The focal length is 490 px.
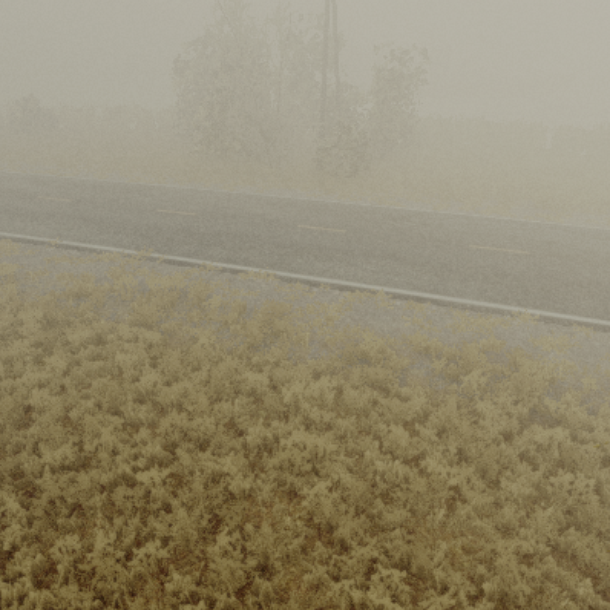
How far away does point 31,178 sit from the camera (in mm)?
23572

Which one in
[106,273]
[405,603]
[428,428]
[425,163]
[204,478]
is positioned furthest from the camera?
[425,163]

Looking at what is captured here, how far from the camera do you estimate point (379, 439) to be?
357 inches

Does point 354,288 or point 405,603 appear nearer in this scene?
point 405,603

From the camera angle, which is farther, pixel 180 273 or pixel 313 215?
pixel 313 215

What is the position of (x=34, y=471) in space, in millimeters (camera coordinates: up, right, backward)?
(-2708, -4424, -7950)

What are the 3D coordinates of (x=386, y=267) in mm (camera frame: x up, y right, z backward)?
(1128, 2414, -14580)

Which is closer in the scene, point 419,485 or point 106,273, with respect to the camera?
point 419,485

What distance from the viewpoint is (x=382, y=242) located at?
16127mm

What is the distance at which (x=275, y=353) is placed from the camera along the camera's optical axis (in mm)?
10829

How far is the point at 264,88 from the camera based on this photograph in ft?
78.2

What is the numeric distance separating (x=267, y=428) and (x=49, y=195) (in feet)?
56.0

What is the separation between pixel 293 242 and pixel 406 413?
8.55m

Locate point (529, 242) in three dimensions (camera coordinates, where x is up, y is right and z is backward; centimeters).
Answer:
(204, 731, -1616)

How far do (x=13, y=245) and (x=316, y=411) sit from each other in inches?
519

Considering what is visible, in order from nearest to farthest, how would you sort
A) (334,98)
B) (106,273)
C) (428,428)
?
(428,428) < (106,273) < (334,98)

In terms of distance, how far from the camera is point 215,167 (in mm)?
24863

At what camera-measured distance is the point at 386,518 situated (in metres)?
7.41

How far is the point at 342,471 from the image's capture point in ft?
26.4
